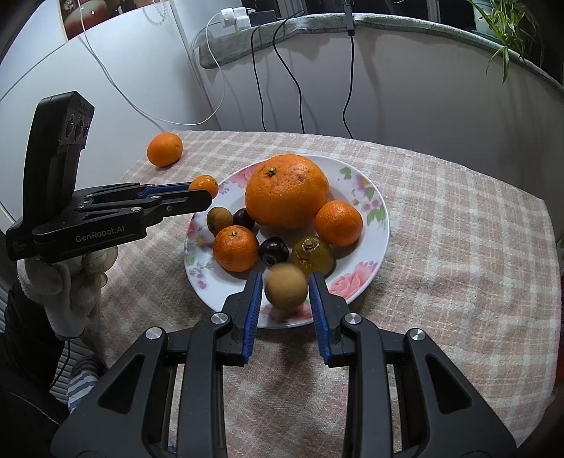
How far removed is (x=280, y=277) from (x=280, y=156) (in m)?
0.11

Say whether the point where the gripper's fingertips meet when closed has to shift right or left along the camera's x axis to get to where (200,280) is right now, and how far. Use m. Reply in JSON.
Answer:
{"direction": "left", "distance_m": 0.068}

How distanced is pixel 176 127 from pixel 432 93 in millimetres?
632

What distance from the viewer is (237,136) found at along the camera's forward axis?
1.187 ft

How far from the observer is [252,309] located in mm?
87

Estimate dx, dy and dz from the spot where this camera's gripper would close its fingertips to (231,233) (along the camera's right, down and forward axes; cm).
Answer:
(-4.3, -2.7, 4.2)

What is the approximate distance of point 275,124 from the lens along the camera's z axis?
0.55m

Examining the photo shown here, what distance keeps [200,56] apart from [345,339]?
2.178 ft

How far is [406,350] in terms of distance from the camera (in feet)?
0.20

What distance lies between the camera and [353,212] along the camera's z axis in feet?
0.51

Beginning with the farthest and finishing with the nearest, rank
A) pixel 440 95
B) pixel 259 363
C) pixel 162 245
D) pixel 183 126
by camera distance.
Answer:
pixel 183 126
pixel 440 95
pixel 162 245
pixel 259 363

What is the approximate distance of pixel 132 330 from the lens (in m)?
0.17

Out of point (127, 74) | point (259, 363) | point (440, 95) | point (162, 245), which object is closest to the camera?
point (259, 363)

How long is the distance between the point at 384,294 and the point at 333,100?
0.42 m

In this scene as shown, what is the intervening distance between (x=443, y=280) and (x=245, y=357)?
16.8 cm

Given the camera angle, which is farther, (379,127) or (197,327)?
(379,127)

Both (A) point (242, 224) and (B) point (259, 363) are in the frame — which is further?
(A) point (242, 224)

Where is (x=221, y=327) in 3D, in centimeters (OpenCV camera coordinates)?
(-2.4, 4.0, 7.4)

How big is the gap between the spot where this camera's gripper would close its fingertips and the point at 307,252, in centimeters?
3.3

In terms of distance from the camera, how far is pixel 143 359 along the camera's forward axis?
5.2cm

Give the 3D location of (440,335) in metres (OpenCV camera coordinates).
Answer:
(0.119, 0.086, 0.116)

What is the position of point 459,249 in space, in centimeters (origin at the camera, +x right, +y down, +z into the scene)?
(16.7, 2.6, 15.5)

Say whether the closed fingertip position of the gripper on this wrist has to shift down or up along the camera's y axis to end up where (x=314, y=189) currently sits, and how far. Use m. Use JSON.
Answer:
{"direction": "up", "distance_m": 0.062}

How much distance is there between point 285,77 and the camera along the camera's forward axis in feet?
1.39

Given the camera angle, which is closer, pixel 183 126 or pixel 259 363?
pixel 259 363

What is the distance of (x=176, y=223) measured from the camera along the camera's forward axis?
0.26m

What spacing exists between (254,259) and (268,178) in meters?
0.07
